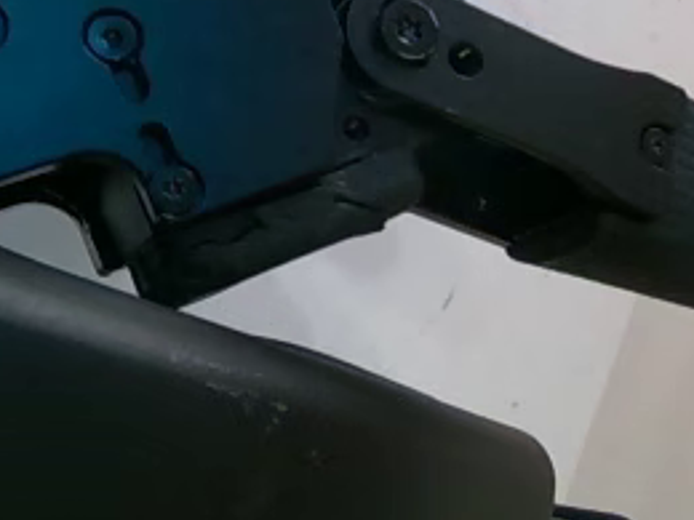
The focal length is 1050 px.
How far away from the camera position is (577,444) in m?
0.51

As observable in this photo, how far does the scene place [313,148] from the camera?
0.265ft

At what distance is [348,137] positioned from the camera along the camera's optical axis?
83 mm

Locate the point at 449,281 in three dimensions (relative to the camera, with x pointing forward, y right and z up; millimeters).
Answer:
(396, 39, -8)

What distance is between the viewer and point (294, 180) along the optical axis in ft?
0.27

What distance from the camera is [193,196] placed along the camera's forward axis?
0.08m

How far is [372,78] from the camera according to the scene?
0.266 feet

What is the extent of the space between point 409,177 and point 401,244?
0.28 m

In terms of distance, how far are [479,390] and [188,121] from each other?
1.198ft

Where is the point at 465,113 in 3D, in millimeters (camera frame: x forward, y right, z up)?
(84, 10, 12)

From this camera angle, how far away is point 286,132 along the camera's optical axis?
8.0 centimetres

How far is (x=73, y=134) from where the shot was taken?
2.93 inches

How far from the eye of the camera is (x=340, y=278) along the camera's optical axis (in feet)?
1.14

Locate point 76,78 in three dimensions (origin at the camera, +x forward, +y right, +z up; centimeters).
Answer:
(7.5, -1.9, 1.3)
